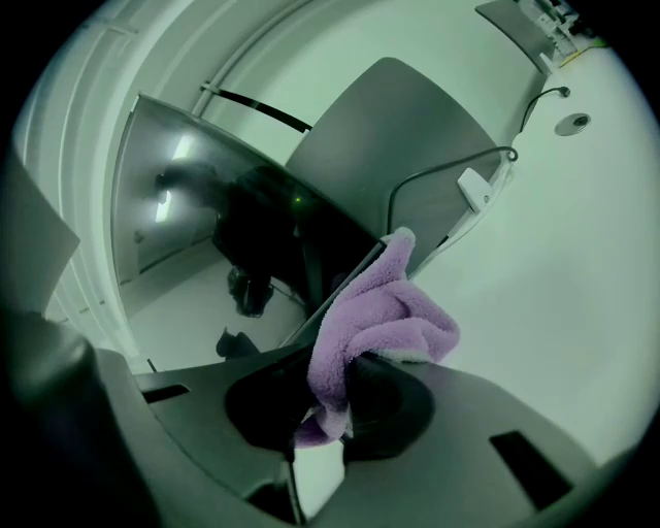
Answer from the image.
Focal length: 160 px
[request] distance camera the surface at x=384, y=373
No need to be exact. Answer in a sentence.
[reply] Looking through the camera, the surface at x=384, y=373 is about 6 centimeters away.
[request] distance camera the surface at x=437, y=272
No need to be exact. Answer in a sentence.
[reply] Looking through the camera, the surface at x=437, y=272 is about 22 centimeters away.
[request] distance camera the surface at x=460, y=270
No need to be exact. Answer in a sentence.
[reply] Looking through the camera, the surface at x=460, y=270 is about 18 centimeters away.
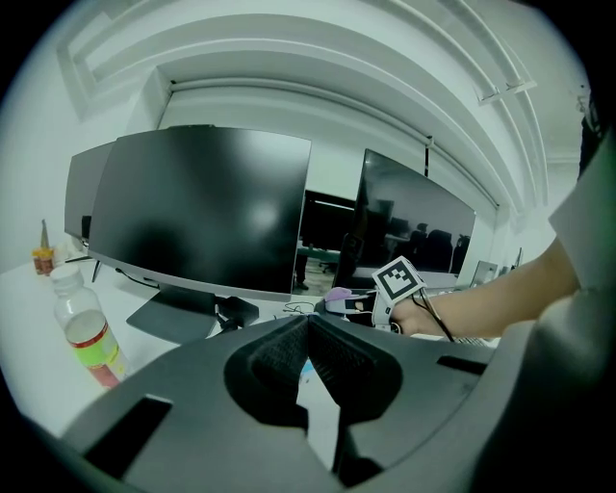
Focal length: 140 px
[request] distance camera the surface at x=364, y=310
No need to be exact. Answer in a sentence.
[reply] Looking through the camera, the surface at x=364, y=310 is about 25 centimeters away.
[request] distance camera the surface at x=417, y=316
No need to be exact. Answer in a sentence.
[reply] Looking through the camera, the surface at x=417, y=316 is about 20 centimeters away.
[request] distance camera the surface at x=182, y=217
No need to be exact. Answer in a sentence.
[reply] Looking through the camera, the surface at x=182, y=217 is about 22 centimeters away.
